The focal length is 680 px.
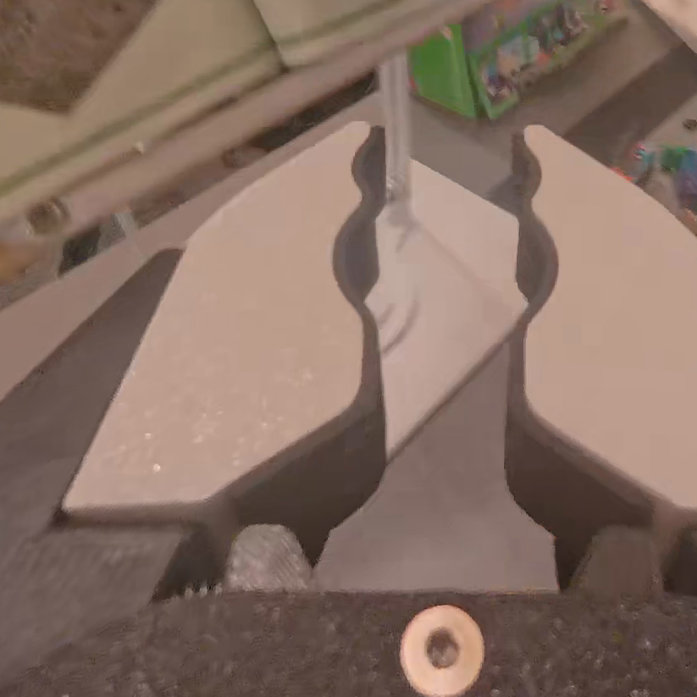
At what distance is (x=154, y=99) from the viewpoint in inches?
8.52

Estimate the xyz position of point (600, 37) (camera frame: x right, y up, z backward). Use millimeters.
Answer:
(205, 255, -491)

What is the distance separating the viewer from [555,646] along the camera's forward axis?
5.5 cm

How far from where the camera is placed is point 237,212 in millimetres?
101

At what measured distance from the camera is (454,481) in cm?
33.0

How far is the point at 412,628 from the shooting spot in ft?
0.19

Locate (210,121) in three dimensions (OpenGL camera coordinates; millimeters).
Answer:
(-47, 80, -229)

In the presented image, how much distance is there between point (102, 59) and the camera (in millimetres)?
207

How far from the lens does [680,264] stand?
0.09 meters

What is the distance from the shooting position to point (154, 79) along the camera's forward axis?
21.4 cm

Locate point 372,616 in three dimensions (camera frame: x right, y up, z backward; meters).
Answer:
(0.002, -0.019, -0.058)

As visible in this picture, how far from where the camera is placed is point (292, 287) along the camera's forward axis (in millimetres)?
89
